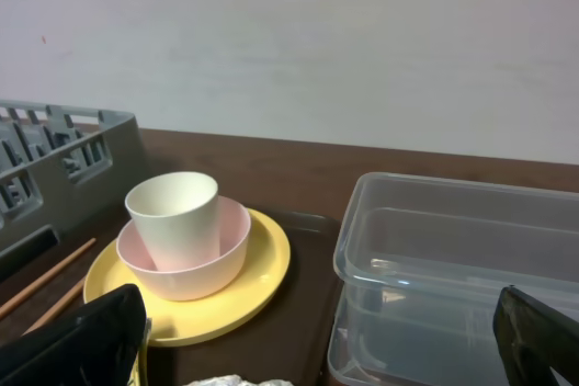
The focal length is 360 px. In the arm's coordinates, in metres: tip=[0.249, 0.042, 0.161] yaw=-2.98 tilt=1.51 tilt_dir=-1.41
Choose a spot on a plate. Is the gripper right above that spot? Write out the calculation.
Plate: pixel (264, 267)
Spot straight below the gripper: below the image
Gap right in the image ≈ -0.057 m
Gap up in the image ≈ 0.200 m
Image right, in the arm's axes = (cos(yaw), sin(yaw)) = (cos(-2.98), sin(-2.98)) = (-0.987, -0.161)
Image up, in the arm's axes = (-sin(yaw), cos(yaw)) = (0.161, -0.987)
Move = gap right × image right + gap up × image up = -0.057 × (-0.987, -0.161) + 0.200 × (0.161, -0.987) = (0.088, -0.188) m
Target = tip + move = (0.249, 0.042) + (0.088, -0.188) = (0.337, -0.146) m
Length of the move = √(0.088² + (-0.188)²) = 0.208 m
Lined up (within 0.02 m)? 0.208 ≥ 0.02, so no
